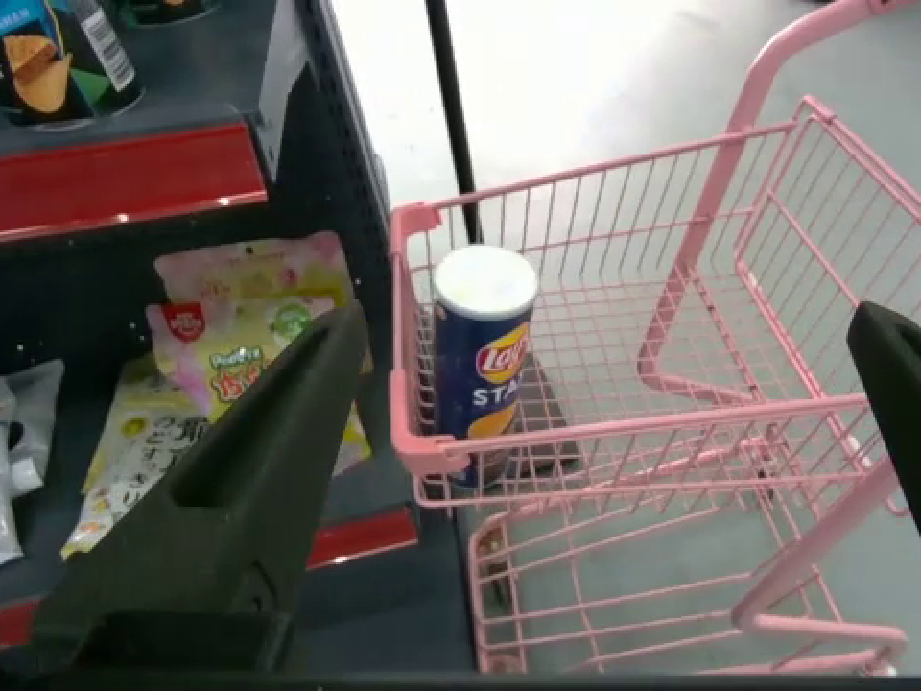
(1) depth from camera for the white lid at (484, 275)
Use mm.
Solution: 402 millimetres
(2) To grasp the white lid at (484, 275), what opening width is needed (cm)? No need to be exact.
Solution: 7 centimetres
